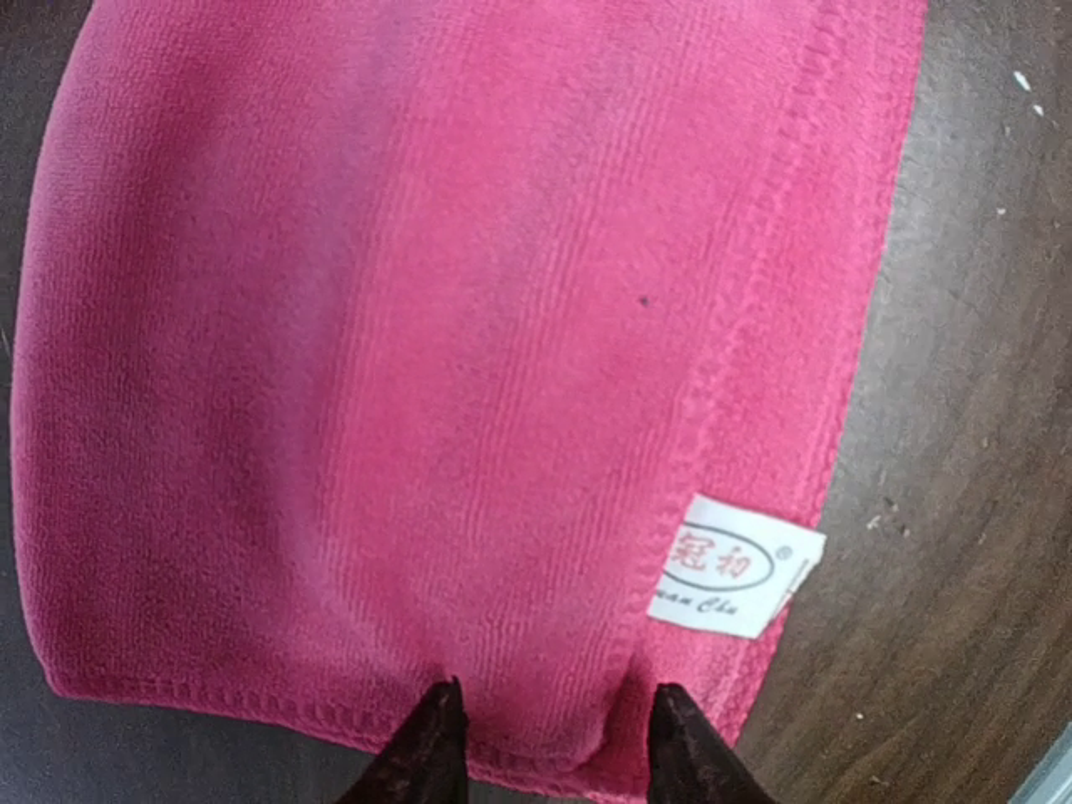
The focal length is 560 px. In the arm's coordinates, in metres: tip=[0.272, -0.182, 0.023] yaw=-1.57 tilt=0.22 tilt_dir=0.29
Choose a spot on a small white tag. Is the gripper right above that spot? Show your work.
Small white tag: pixel (739, 561)
Going straight down, the gripper lands at: (556, 710)
Offset right in the image ≈ 0.031 m
Offset up in the image ≈ 0.029 m
Image right, in the arm's axes = (cos(yaw), sin(yaw)) = (cos(-1.57), sin(-1.57)) = (0.001, -1.000)
Image up, in the arm's axes = (-sin(yaw), cos(yaw)) = (1.000, 0.001)
Move = offset right × image right + offset up × image up = 0.031 × (0.001, -1.000) + 0.029 × (1.000, 0.001) = (0.029, -0.031) m
Goal = tip + move = (0.272, -0.182) + (0.029, -0.031) = (0.301, -0.213) m
Length of the move = √(0.029² + (-0.031)²) = 0.042 m
Lined up (within 0.02 m)? 0.042 ≥ 0.02, so no
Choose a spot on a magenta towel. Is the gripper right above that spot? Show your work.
Magenta towel: pixel (414, 293)
Going straight down, the gripper lands at: (556, 710)
Offset right in the image ≈ -0.020 m
Offset up in the image ≈ 0.073 m
Image right, in the arm's axes = (cos(yaw), sin(yaw)) = (cos(-1.57), sin(-1.57)) = (0.001, -1.000)
Image up, in the arm's axes = (-sin(yaw), cos(yaw)) = (1.000, 0.001)
Move = offset right × image right + offset up × image up = -0.020 × (0.001, -1.000) + 0.073 × (1.000, 0.001) = (0.073, 0.020) m
Goal = tip + move = (0.272, -0.182) + (0.073, 0.020) = (0.345, -0.162) m
Length of the move = √(0.073² + 0.020²) = 0.076 m
Lined up (within 0.02 m)? 0.076 ≥ 0.02, so no
